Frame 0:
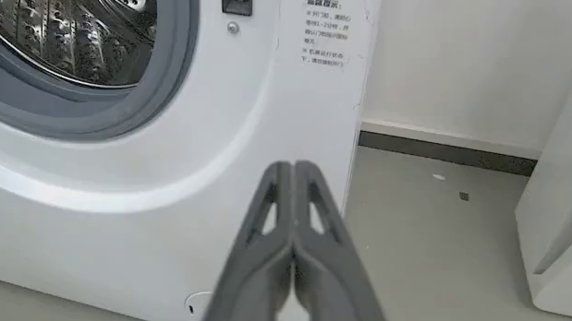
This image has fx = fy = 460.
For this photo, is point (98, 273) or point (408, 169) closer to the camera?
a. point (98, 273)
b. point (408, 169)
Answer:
a
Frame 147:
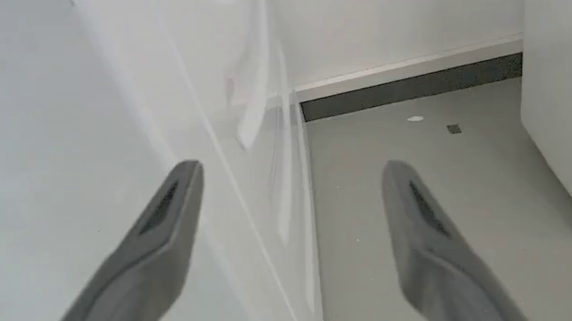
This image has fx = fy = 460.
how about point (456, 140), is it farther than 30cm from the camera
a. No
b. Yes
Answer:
b
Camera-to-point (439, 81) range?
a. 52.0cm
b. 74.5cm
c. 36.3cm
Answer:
b
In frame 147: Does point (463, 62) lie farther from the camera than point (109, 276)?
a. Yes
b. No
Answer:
a
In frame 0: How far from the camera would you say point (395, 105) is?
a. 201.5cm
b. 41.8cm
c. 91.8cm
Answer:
c
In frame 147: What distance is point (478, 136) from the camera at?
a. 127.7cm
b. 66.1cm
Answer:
b
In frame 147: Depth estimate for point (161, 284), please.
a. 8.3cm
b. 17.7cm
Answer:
a
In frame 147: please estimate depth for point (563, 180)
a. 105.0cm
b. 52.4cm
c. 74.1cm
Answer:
b
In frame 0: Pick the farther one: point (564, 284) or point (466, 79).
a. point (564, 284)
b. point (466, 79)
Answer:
b
